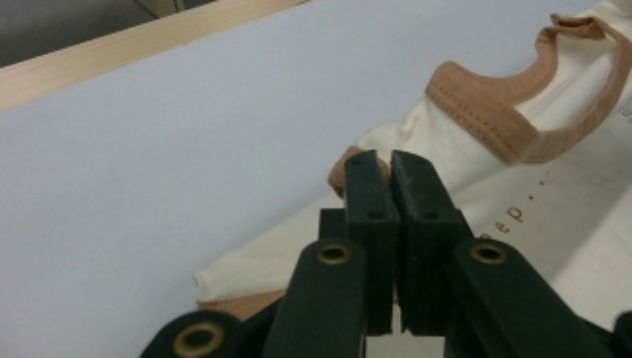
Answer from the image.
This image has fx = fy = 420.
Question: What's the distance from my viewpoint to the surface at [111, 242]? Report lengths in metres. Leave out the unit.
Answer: 0.224

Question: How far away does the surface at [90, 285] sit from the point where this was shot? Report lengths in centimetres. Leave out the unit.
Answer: 20.8

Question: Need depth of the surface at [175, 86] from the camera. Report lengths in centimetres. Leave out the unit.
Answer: 31.4

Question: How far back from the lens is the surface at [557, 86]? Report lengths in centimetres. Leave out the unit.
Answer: 17.7

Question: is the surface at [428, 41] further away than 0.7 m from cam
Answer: No.

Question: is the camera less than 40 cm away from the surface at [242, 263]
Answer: Yes.

